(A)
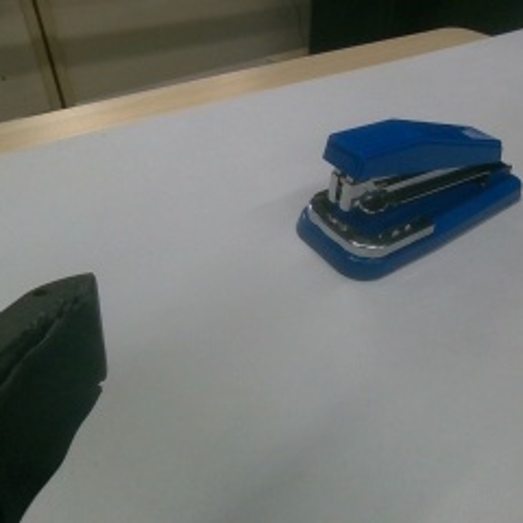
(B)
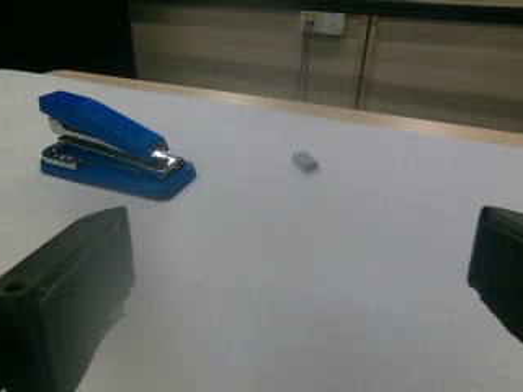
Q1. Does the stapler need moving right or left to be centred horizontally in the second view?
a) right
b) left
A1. a

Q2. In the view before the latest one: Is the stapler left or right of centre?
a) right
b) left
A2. a

